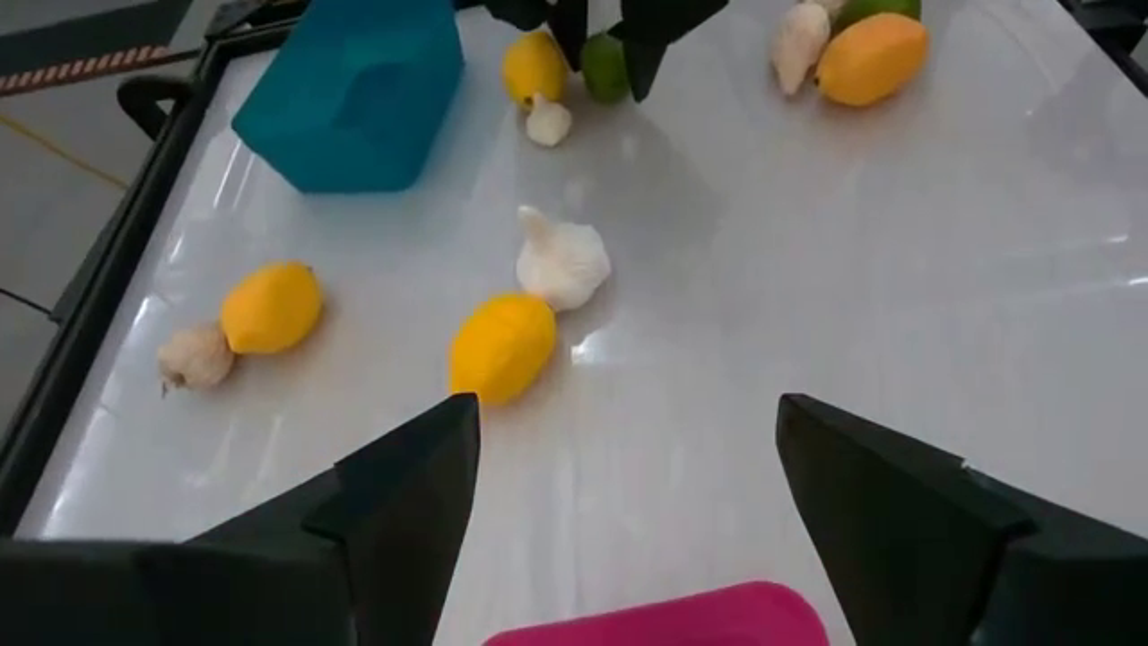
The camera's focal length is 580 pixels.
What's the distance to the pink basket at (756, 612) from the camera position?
21.0cm.

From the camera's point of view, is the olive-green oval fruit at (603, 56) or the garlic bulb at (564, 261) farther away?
The olive-green oval fruit.

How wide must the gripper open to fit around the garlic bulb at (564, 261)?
5.3cm.

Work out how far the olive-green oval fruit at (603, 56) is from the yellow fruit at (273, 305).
29.0cm.

